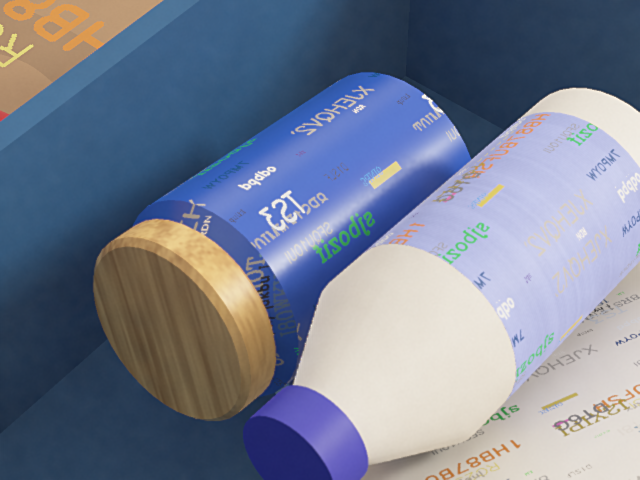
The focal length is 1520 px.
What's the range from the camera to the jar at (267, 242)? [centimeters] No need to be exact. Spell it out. Forty-three centimetres
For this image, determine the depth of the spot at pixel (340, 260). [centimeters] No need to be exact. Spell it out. Forty-five centimetres
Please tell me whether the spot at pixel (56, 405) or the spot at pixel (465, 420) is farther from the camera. The spot at pixel (56, 405)
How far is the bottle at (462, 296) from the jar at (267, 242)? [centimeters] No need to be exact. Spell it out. Seven centimetres
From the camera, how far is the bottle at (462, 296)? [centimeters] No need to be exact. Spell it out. Thirty-nine centimetres
